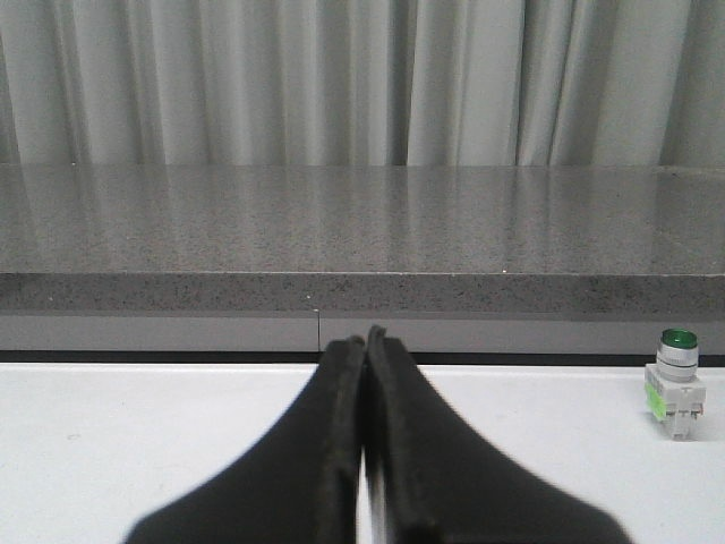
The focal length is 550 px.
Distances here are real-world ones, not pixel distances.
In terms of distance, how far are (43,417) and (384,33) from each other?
0.843m

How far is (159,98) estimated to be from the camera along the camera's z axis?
3.649 ft

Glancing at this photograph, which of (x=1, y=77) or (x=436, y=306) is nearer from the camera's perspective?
(x=436, y=306)

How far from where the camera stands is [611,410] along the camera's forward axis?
1.567 ft

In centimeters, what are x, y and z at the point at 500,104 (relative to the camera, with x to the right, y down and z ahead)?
(26.3, -27.3, 107.4)

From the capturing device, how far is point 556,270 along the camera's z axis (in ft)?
1.721

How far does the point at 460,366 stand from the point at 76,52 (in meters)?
0.997

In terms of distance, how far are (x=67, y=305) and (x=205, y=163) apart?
673mm

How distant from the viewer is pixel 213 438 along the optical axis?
44.9 centimetres

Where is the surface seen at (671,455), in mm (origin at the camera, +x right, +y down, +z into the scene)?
(232, 157, 422)

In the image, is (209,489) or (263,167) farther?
(263,167)

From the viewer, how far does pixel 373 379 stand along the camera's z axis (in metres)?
0.108

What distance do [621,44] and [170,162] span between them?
92.4 centimetres

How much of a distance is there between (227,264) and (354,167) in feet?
1.995

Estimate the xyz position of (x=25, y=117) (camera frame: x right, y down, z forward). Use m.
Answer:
(-0.679, -0.260, 1.126)

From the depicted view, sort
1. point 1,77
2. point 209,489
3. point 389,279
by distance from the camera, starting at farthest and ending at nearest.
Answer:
point 1,77 > point 389,279 > point 209,489

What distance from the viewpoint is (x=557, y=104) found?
1082 mm

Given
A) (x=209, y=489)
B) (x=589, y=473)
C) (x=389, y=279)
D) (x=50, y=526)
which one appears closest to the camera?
(x=209, y=489)

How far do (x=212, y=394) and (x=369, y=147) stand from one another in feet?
2.397

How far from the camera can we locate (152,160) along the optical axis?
119.7cm

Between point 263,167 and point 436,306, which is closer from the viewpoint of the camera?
point 436,306

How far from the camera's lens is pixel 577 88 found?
3.515 feet

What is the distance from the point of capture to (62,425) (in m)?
0.468
